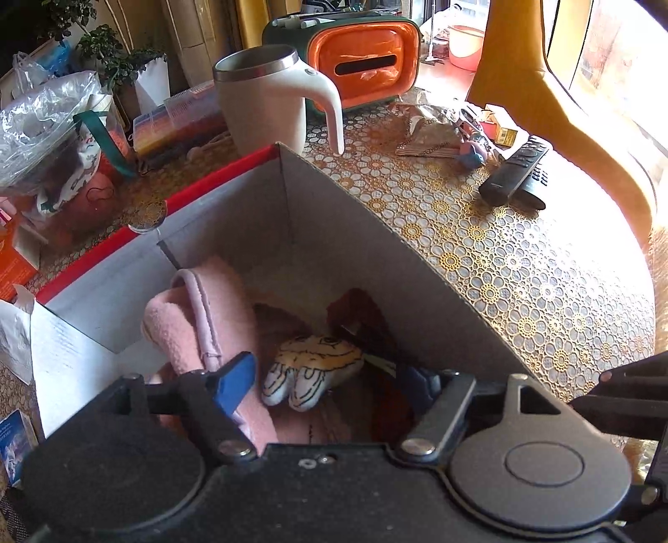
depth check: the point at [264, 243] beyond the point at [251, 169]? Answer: Yes
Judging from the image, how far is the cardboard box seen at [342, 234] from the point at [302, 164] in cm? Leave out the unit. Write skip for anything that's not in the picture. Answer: 4.9
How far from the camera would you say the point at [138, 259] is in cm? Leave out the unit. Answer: 17.4
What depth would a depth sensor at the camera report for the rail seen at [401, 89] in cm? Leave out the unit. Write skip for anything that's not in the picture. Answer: skip
